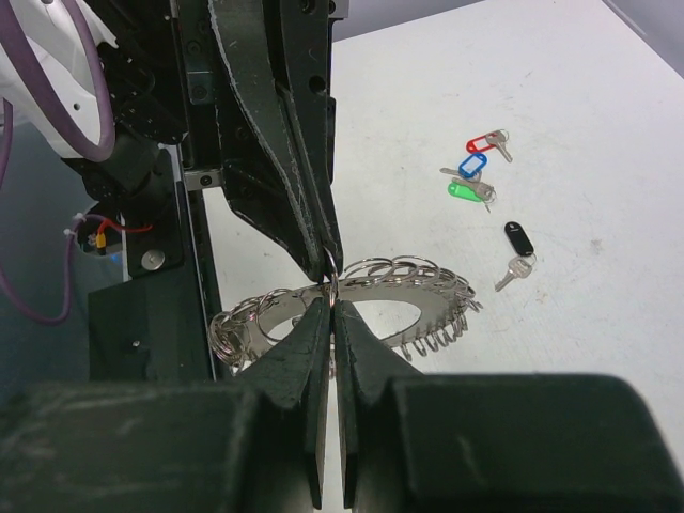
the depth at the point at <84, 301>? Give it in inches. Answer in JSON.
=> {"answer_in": 20.2}
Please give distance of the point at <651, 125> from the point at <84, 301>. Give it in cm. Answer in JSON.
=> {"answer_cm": 77.2}
